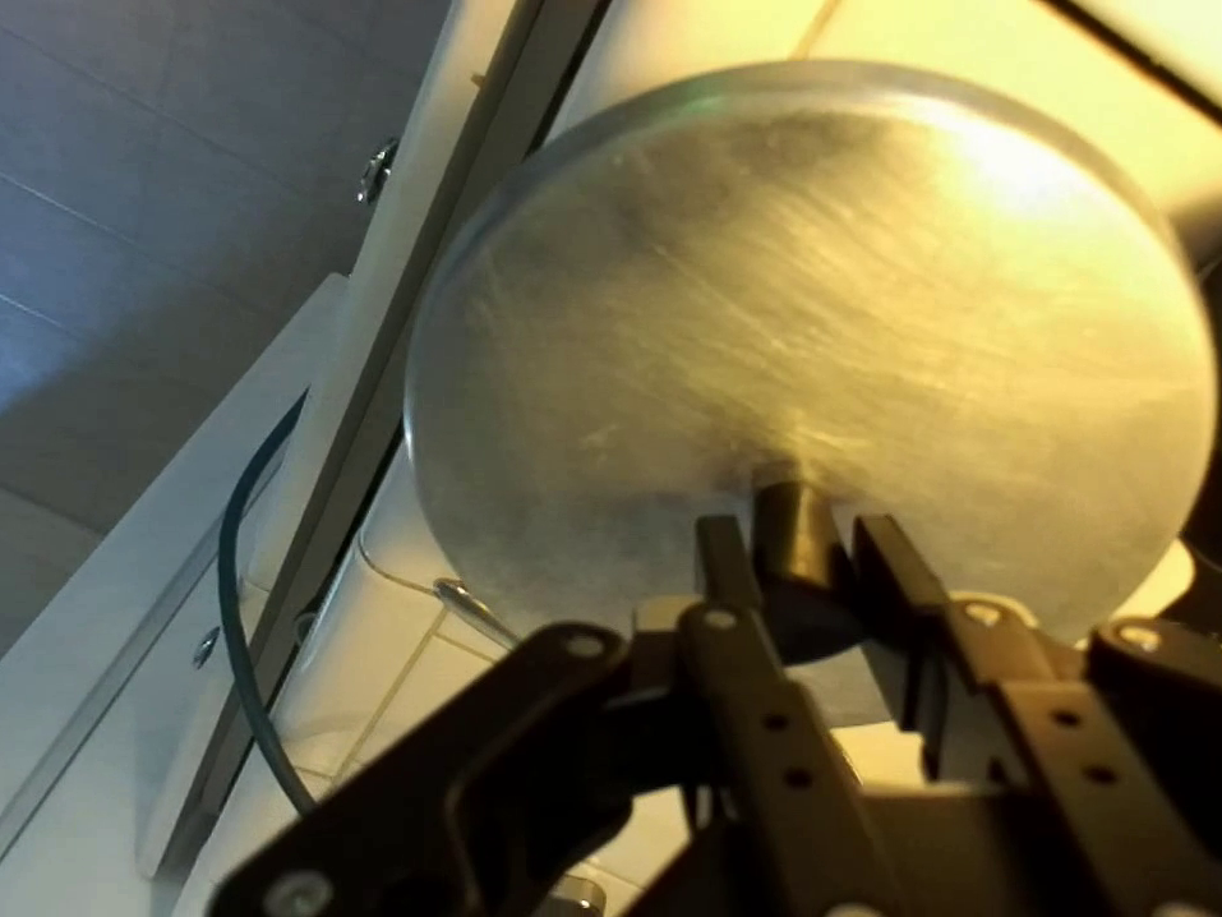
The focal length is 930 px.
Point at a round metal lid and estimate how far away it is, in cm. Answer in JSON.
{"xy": [807, 305], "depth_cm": 15.6}
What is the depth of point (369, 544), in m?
0.341
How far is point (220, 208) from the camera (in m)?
1.366
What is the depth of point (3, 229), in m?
1.448
